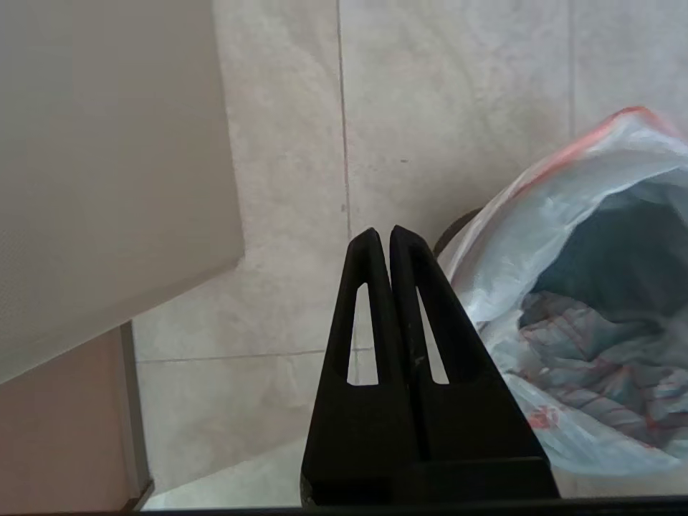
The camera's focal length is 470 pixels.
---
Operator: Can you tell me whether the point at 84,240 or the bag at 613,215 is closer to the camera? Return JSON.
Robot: {"value": "point at 84,240"}
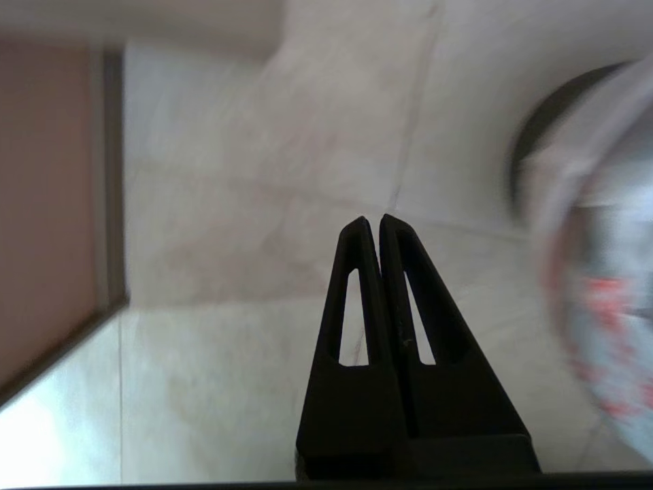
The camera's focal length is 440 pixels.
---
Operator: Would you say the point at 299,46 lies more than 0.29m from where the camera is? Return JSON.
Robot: {"value": true}
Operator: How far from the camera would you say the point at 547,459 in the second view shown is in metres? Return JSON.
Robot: {"value_m": 0.55}
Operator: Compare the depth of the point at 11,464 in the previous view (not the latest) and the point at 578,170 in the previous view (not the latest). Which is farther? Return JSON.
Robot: {"value": "point at 11,464 in the previous view (not the latest)"}
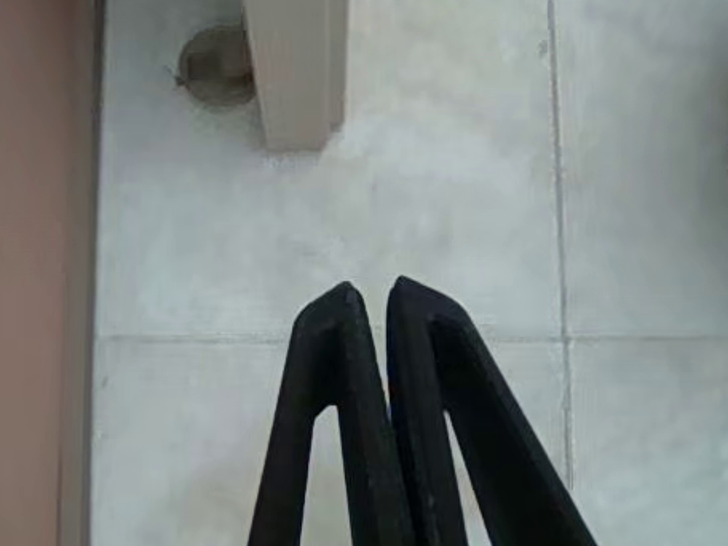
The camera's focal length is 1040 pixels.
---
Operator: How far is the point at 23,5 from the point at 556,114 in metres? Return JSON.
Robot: {"value_m": 0.35}
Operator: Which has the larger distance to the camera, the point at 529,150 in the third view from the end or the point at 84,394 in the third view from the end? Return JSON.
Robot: {"value": "point at 529,150 in the third view from the end"}
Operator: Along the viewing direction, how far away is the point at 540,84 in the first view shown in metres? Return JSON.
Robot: {"value_m": 0.63}
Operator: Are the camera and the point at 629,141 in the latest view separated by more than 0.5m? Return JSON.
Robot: {"value": true}
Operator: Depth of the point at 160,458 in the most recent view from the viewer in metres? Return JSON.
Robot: {"value_m": 0.64}
